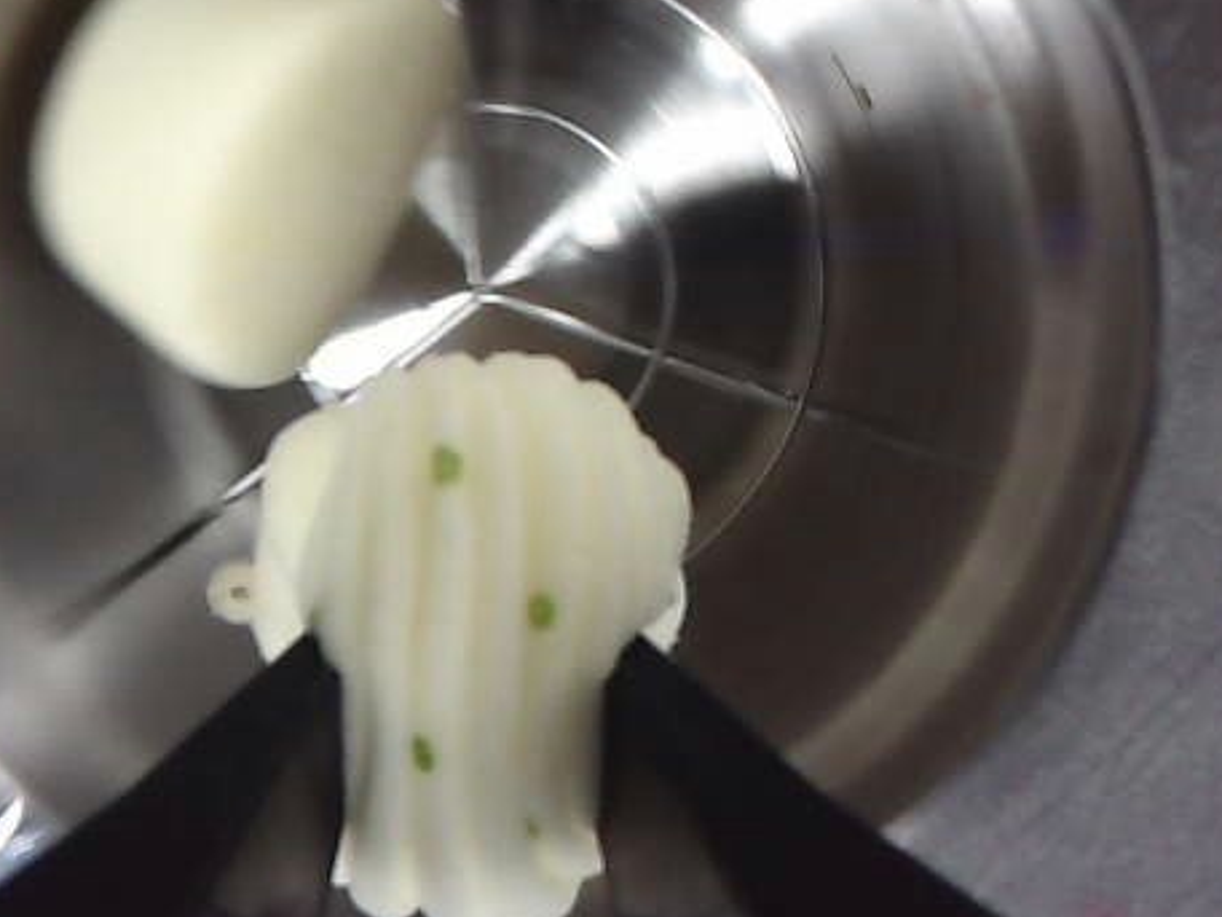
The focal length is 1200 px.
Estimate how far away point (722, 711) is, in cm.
9.8
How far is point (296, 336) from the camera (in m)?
0.170
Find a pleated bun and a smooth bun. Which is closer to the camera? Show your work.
Pleated bun: pixel (467, 607), depth ≈ 10.6 cm
Smooth bun: pixel (242, 138), depth ≈ 14.8 cm
Compare the depths: 10.6 < 14.8
Answer: pleated bun
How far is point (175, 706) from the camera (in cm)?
16.0
